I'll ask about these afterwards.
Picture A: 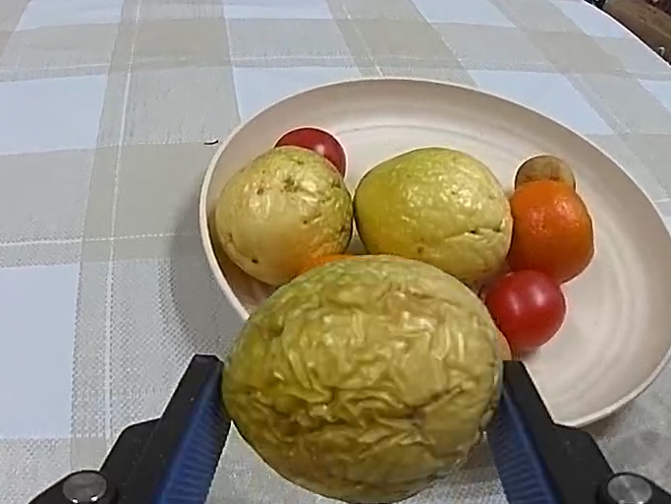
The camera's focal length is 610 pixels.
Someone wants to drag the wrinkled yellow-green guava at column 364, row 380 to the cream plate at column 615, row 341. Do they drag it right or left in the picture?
right
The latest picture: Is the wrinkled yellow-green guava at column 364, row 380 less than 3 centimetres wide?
Nope.
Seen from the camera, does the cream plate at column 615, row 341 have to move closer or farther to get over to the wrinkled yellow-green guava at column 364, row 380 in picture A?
closer
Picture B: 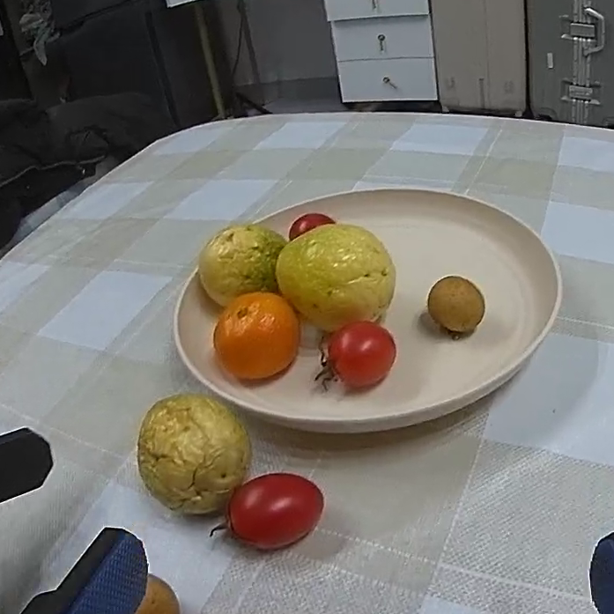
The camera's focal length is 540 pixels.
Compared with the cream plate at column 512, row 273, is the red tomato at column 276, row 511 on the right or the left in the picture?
left
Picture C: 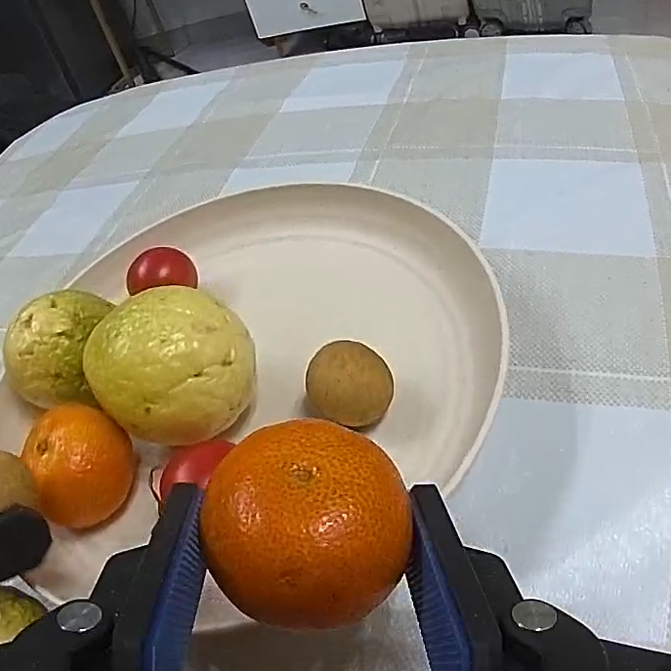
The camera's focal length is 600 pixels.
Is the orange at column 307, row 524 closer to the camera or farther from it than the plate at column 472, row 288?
closer
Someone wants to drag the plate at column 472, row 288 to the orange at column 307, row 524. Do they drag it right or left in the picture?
left
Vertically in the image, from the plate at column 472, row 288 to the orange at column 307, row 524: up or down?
down
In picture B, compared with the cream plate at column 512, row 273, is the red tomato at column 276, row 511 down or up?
down
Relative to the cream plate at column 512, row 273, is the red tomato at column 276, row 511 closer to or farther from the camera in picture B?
closer
